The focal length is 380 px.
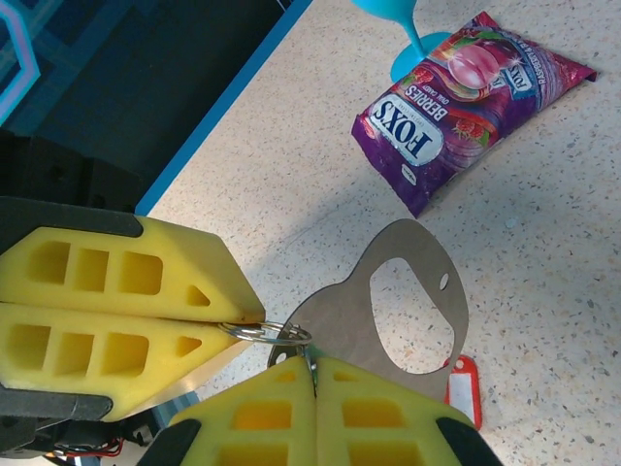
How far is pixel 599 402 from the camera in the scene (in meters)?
0.204

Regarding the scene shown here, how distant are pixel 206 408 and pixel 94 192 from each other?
4.14 inches

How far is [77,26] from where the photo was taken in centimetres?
49.5

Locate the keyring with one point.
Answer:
(340, 316)

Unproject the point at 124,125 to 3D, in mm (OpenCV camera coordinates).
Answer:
(-288, -171, 580)

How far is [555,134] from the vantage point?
0.282m

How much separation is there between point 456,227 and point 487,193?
3.5cm

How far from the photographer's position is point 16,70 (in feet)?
1.574

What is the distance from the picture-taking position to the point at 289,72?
534 mm

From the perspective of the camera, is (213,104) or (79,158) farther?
(213,104)

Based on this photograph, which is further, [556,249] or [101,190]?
[556,249]

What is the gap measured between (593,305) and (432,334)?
9.8 centimetres

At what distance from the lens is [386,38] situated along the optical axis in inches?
17.58

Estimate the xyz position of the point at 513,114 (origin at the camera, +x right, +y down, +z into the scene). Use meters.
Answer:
(0.153, -0.093, 0.286)

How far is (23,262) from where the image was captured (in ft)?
0.303

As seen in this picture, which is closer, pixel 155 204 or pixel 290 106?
pixel 290 106

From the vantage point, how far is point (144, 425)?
37.2cm

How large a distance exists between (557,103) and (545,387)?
21.2 cm

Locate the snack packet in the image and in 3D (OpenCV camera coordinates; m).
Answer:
(466, 97), at (0.124, -0.112, 0.303)
